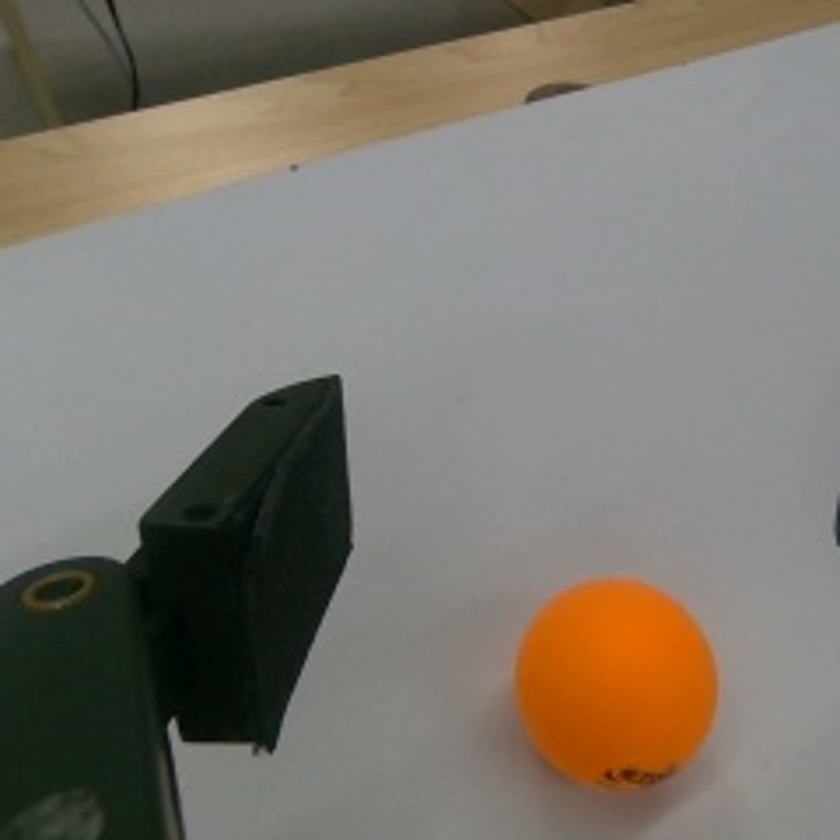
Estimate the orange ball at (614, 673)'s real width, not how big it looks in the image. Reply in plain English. The orange ball at (614, 673) is roughly 3.8 centimetres across.
